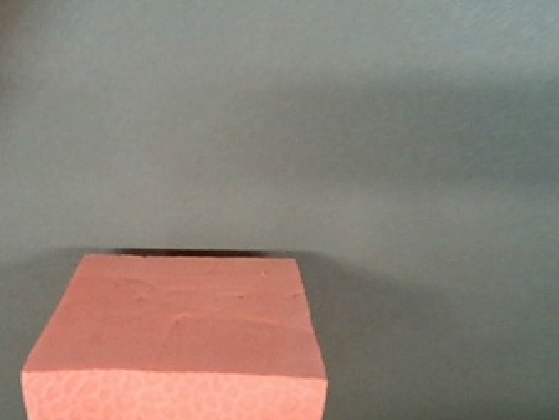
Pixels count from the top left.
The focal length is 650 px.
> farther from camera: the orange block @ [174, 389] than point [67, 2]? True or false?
false
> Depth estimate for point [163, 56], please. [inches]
Its depth is about 7.0 inches.
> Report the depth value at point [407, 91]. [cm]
18.6 centimetres.
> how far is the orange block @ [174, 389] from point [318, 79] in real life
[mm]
Somewhere around 98 millimetres.
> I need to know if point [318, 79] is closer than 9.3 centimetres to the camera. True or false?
false
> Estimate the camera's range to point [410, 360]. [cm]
20.8 centimetres from the camera.
